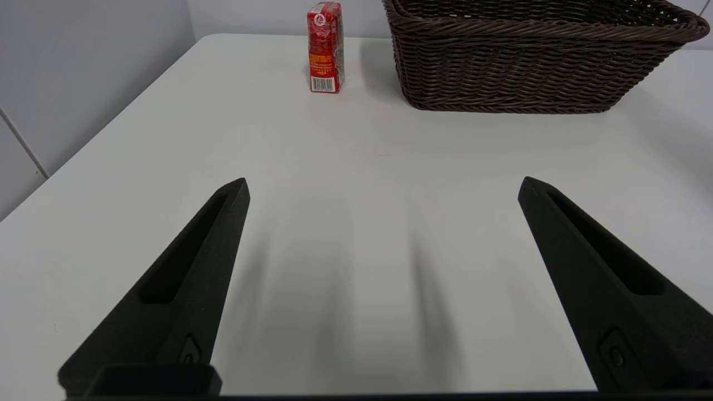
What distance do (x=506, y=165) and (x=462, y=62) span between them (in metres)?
0.109

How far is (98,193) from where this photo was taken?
0.282 meters

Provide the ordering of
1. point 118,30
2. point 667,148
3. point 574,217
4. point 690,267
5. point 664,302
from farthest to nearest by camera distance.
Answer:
point 118,30 > point 667,148 > point 690,267 > point 574,217 > point 664,302

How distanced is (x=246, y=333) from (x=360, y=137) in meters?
0.217

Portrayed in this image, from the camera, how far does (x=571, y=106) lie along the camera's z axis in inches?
15.58

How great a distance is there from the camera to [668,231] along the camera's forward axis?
0.266 meters

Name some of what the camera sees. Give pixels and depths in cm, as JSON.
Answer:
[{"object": "small red box-shaped milk carton", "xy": [325, 47], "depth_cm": 38.8}]

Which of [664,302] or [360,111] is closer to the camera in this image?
[664,302]

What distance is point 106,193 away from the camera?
0.925 feet

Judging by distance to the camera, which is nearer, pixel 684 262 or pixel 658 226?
pixel 684 262

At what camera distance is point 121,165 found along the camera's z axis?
0.311 meters

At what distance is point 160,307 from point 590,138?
411mm

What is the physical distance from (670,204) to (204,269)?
357 mm

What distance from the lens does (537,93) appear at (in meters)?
0.378

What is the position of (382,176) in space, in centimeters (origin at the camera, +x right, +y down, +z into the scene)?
(1.7, -2.5, 30.8)

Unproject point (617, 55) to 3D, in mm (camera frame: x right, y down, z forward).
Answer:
(244, -143, 339)

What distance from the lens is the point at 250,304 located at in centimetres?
21.1

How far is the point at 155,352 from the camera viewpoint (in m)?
0.063
